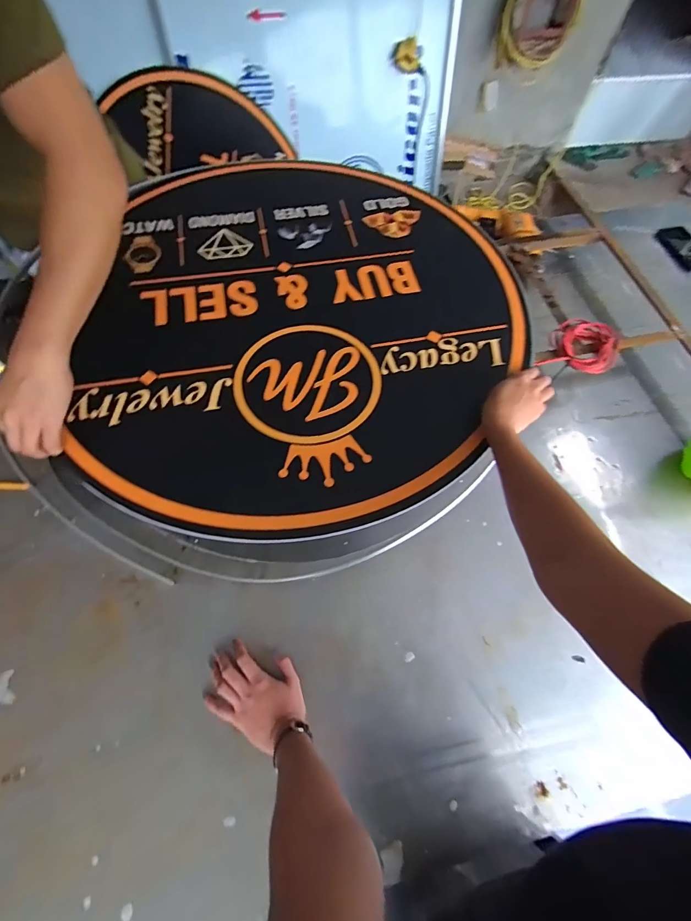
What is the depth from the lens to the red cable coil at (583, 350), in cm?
73.6
